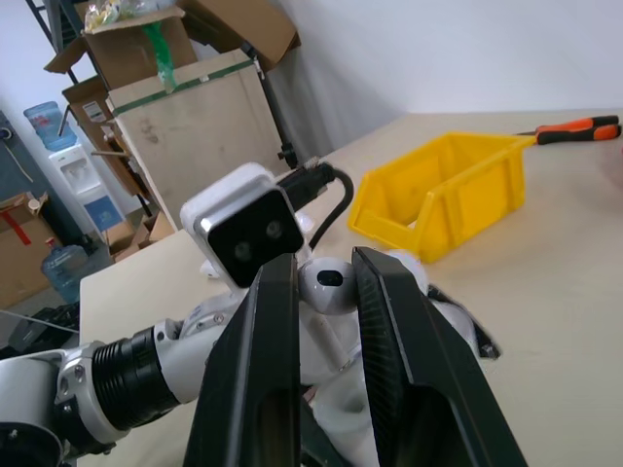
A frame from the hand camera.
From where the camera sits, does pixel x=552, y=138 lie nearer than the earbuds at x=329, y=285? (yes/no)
no
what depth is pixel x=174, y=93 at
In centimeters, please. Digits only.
111.3
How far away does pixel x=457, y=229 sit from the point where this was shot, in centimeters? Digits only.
38.7
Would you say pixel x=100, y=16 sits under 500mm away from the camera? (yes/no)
no
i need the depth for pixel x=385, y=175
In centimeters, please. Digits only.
46.3
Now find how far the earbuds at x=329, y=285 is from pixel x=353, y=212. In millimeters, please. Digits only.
363
